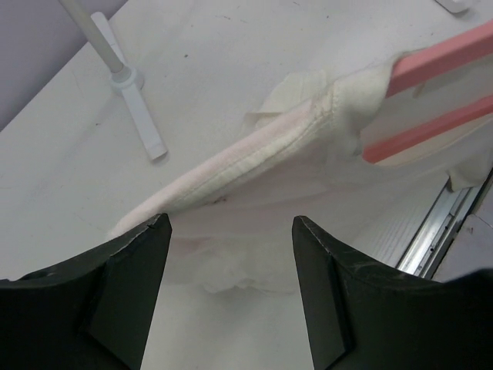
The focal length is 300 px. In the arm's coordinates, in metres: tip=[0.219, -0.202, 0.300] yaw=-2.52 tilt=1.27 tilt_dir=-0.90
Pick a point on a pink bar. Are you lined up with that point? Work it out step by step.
Pink bar: at (463, 49)
Going straight down, the gripper lands at: (268, 274)
Gap right in the picture ≈ 0.104 m
Gap up in the picture ≈ 0.059 m
Picture right, in the arm's axes = (cos(yaw), sin(yaw)) = (cos(-2.52), sin(-2.52)) = (-0.813, -0.582)
Picture up, in the arm's axes = (-sin(yaw), cos(yaw)) = (0.582, -0.813)
Move = gap right · picture right + gap up · picture up = 0.104 · (-0.813, -0.582) + 0.059 · (0.582, -0.813) = (-0.050, -0.108) m
Target = tip + move = (0.219, -0.202) + (-0.050, -0.108) = (0.169, -0.310) m
Distance to move = √((-0.050)² + (-0.108)²) = 0.119 m
Lined up (within 0.02 m)? 0.119 ≥ 0.02, so no
